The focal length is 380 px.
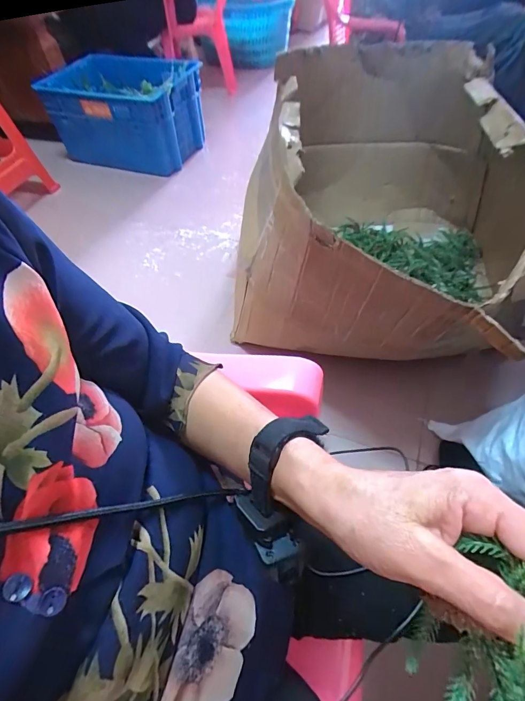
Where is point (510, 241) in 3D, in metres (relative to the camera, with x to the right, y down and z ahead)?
(0.901, -0.395, 1.366)

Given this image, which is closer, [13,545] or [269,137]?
[13,545]

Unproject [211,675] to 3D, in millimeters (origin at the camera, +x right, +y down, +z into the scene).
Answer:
(-34, 220, 255)

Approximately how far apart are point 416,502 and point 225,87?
94.19 inches

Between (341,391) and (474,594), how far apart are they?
959 millimetres

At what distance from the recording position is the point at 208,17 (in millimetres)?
1848

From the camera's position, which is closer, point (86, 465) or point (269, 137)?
point (86, 465)

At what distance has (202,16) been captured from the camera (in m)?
1.861

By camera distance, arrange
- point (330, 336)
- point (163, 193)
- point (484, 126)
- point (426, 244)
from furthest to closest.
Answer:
point (163, 193) → point (426, 244) → point (484, 126) → point (330, 336)

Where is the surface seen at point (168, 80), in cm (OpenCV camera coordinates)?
(-34.4, -98.9, 137.8)

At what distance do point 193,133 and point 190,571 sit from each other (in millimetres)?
1695

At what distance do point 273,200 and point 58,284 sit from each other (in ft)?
1.847

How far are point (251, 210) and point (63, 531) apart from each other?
2.566ft

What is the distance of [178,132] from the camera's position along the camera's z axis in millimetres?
1505

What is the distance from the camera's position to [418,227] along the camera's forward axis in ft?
4.266

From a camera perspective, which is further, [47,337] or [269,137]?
[269,137]

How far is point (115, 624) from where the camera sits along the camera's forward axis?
0.684 feet

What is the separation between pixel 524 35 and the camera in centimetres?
102.6

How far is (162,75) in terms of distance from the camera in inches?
54.59

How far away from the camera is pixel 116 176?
1586 millimetres

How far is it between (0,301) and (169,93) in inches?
60.42

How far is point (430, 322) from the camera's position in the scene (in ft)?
1.967

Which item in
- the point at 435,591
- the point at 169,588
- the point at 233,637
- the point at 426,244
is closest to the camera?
the point at 435,591
